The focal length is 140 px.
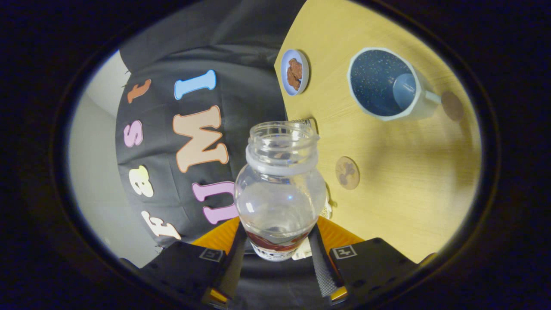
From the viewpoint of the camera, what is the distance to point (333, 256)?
0.061 meters

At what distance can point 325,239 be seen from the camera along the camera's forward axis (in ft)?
0.292

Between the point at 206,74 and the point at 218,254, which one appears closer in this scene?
the point at 218,254

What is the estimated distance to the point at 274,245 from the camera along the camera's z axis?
0.092 m

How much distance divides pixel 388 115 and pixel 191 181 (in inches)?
35.18

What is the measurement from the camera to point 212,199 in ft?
2.451

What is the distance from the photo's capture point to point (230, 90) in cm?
69.9

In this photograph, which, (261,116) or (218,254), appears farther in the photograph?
(261,116)

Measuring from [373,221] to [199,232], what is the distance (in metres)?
1.019

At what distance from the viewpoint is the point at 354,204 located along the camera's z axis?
0.286m

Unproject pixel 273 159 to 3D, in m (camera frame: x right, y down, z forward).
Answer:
(-0.003, -0.001, 0.072)

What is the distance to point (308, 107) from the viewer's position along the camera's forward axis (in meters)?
0.427

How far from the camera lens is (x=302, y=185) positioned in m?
0.082

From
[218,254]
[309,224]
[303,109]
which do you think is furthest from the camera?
[303,109]

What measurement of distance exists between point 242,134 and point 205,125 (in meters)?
0.232

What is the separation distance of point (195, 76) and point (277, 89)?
573mm

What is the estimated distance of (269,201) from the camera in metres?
0.080

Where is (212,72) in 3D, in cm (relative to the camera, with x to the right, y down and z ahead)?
(-42.1, -63.8, 65.6)

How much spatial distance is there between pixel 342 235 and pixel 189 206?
3.033 feet

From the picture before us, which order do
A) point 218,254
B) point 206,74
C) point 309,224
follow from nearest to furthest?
1. point 218,254
2. point 309,224
3. point 206,74

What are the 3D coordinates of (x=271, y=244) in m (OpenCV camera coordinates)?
(-0.006, 0.075, 0.092)

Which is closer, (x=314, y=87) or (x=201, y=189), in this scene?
(x=314, y=87)

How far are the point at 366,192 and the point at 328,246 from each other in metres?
0.219
